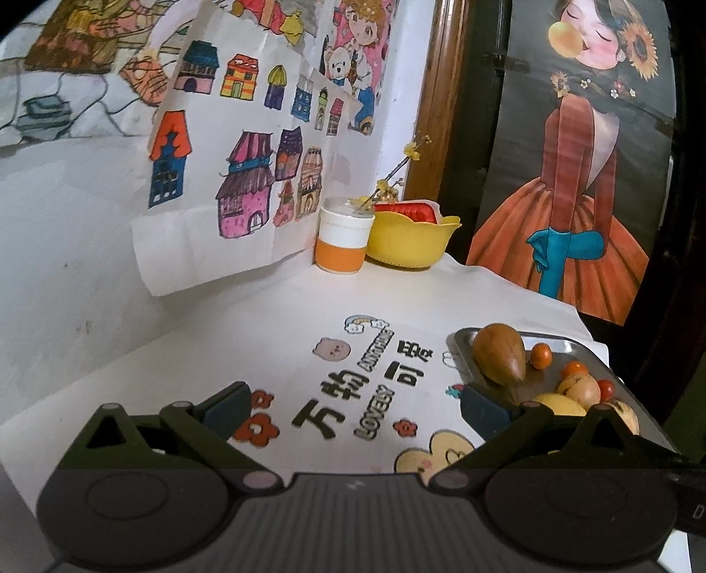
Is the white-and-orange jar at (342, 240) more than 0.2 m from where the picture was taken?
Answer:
Yes.
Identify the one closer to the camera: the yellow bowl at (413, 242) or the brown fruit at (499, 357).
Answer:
The brown fruit.
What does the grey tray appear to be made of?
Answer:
Shiny metal
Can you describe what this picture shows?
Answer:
A robot gripper faces a white-covered table with a tray of fruit, a yellow bowl and a white-and-orange container, with colorful drawings of houses and people hanging around it.
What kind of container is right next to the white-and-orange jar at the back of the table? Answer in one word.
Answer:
Bowl
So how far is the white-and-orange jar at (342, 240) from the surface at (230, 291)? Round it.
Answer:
0.20 m.
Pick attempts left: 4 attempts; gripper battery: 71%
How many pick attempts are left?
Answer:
4 attempts
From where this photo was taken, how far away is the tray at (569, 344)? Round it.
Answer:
0.37 m.
